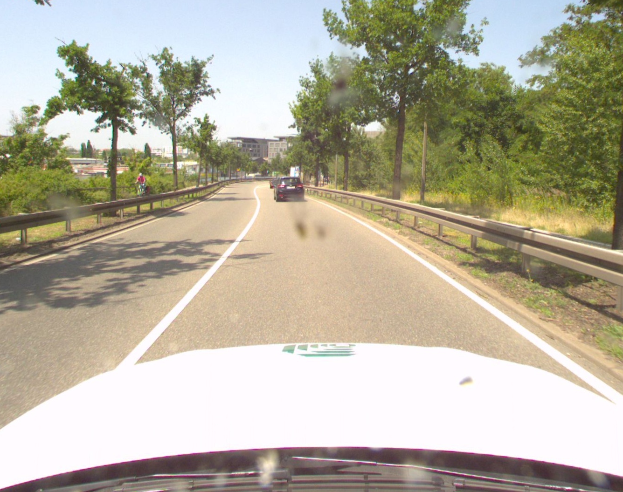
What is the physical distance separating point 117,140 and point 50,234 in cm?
578

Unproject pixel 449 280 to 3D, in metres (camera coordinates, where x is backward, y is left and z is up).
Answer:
(-6.63, -1.97, -0.46)

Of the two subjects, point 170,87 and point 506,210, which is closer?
point 506,210

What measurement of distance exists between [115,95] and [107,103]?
1.44 feet

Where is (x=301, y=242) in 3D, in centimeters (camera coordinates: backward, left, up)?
(-1054, 24, 12)

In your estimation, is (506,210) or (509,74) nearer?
(506,210)

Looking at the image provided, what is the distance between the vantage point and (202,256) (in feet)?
29.5

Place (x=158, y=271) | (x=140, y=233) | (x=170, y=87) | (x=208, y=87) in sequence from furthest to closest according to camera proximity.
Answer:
(x=208, y=87)
(x=170, y=87)
(x=140, y=233)
(x=158, y=271)

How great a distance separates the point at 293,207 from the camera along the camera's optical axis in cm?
2302

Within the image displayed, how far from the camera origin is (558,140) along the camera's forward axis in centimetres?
1733

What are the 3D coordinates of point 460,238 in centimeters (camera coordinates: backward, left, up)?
(-1008, -329, 20)

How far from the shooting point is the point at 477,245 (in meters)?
9.15

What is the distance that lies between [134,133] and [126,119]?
0.63 m

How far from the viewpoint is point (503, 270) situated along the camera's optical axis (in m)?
6.86

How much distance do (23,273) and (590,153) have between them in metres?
21.2

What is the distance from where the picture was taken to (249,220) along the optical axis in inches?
646

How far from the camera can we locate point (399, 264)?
7915 mm

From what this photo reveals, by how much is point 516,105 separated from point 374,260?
2883cm

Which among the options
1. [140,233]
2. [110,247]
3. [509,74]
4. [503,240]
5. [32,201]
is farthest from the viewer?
[509,74]

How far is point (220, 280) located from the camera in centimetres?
693

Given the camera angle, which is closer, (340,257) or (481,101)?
(340,257)

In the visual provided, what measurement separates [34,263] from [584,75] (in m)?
18.5

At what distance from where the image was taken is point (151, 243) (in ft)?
35.5
